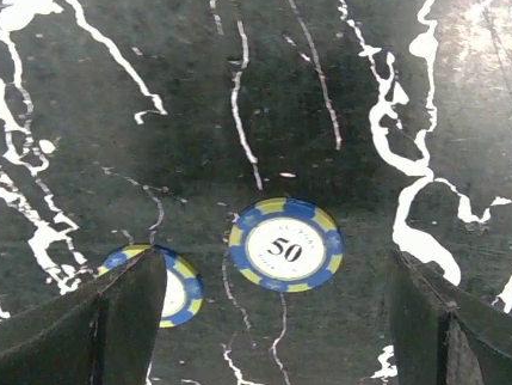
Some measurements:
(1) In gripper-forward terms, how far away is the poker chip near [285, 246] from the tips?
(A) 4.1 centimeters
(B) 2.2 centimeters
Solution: (B)
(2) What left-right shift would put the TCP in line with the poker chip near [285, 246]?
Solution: right by 0.3 centimeters
